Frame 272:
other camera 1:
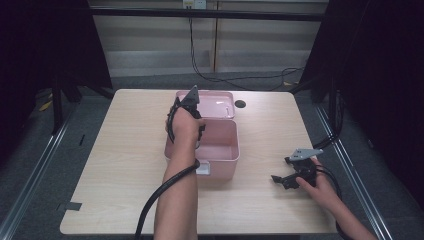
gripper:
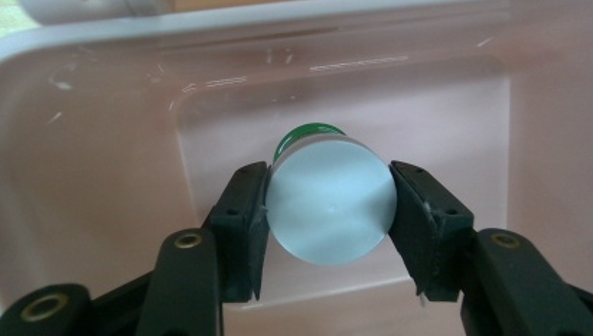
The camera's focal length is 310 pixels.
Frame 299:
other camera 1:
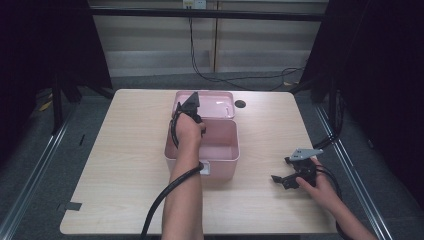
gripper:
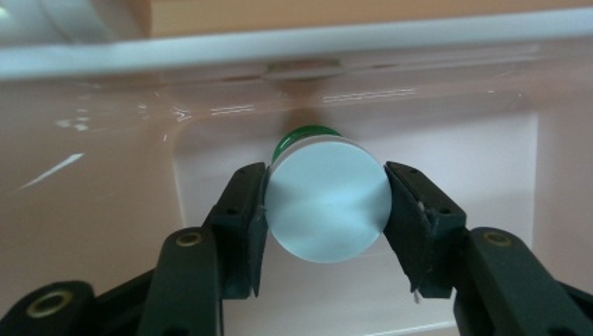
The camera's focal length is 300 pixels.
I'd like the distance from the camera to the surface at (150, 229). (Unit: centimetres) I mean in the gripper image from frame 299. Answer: About 16.5 centimetres from the camera.
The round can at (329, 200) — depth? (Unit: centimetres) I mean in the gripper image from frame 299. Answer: Around 9.3 centimetres.
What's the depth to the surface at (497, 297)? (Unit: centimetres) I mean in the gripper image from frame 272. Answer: That's 5.7 centimetres.
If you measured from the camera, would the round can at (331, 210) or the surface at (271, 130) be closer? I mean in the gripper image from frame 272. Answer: I'd say the round can at (331, 210).
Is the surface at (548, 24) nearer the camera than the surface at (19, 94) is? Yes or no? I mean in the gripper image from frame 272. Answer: No.
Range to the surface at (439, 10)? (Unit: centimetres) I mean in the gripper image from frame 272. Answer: The surface at (439, 10) sits about 6.1 centimetres away.
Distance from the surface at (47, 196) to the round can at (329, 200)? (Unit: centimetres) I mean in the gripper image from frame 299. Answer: Best guess: 15.4 centimetres.
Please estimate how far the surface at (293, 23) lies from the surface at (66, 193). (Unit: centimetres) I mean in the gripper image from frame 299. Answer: Close to 14.6 centimetres.
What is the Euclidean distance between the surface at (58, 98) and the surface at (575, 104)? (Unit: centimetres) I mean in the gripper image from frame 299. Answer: It comes to 26.1 centimetres.
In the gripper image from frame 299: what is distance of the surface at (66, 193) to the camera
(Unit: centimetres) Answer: It's roughly 15.8 centimetres from the lens.
